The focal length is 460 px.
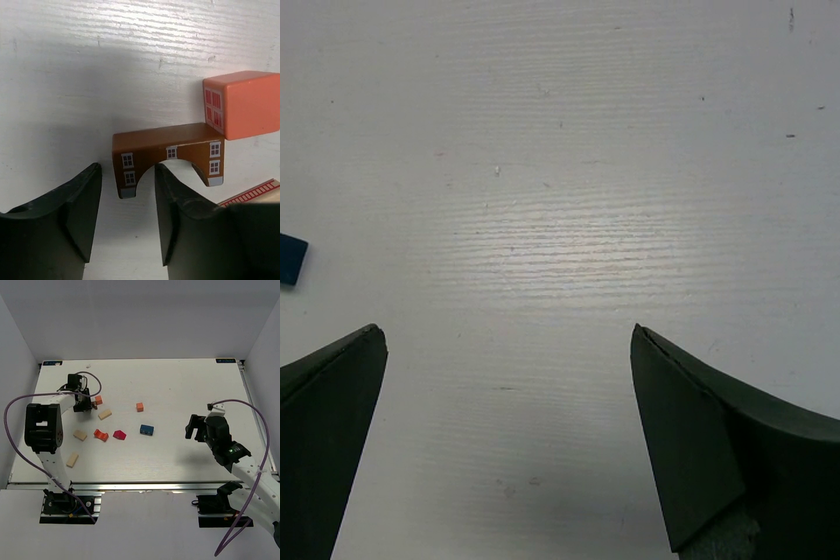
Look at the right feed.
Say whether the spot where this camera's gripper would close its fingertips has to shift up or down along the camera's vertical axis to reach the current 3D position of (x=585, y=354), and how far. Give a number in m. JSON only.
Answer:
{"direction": "down", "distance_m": 0.022}

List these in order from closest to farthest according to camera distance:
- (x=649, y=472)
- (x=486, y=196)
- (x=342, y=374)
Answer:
(x=342, y=374) → (x=649, y=472) → (x=486, y=196)

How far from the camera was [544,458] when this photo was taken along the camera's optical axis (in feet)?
0.816

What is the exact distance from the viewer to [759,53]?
0.265m

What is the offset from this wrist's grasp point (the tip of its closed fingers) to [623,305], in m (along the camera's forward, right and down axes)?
(0.107, 0.052, -0.005)

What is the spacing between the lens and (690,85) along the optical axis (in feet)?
0.879

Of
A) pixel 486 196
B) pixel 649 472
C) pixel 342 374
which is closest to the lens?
pixel 342 374

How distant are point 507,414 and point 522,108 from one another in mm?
183

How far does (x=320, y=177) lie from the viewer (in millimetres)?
291

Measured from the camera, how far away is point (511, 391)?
0.256m

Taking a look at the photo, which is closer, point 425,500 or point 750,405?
point 750,405

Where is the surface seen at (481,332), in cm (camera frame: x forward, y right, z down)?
(26.3, -4.6, 3.0)

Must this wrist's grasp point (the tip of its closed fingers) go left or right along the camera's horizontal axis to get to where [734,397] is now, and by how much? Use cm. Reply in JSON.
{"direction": "right", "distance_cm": 5.1}

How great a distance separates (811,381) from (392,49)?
12.59 inches

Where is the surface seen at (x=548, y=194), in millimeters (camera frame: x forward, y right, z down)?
(270, -7, -50)

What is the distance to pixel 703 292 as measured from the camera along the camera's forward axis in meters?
0.251

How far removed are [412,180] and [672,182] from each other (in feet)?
0.516

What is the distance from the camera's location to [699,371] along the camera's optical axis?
4.23 inches

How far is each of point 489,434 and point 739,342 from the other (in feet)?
0.473

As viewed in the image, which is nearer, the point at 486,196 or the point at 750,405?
the point at 750,405

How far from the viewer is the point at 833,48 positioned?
260 millimetres

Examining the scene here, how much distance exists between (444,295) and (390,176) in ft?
0.284

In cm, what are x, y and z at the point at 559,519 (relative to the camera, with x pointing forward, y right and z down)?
(24.3, 0.0, 12.9)

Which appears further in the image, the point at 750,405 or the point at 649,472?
the point at 649,472

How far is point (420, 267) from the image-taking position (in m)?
0.273

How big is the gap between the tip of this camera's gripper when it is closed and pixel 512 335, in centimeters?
11.3

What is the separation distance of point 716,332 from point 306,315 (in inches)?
9.67
